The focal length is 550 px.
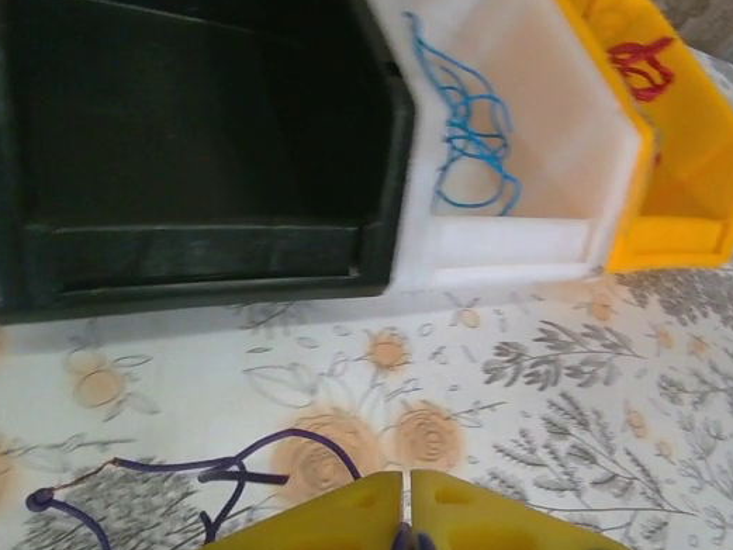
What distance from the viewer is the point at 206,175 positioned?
0.744ft

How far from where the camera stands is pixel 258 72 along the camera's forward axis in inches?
10.69

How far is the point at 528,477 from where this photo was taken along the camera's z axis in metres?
0.216

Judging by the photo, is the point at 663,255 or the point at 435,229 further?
the point at 663,255

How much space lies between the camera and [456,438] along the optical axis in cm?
21.2

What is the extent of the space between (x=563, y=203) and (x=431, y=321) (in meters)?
0.092

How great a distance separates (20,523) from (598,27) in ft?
1.265

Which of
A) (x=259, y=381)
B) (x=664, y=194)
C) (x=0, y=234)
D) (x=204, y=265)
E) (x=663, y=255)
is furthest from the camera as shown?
(x=664, y=194)

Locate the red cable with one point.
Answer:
[640,59]

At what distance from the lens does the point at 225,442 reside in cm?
17.7

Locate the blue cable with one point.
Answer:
(473, 149)

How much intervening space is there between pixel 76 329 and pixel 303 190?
10.4 cm

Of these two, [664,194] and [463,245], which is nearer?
[463,245]

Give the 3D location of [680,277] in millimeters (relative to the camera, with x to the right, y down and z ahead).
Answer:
(203, 2, 343)

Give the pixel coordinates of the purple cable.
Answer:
(291, 432)

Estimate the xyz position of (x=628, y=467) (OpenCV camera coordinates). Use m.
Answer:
(0.120, 0.088, 0.240)

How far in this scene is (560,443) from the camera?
232 mm

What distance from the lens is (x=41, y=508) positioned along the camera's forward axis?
0.488ft

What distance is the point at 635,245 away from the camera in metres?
0.262

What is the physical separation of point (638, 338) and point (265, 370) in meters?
0.209
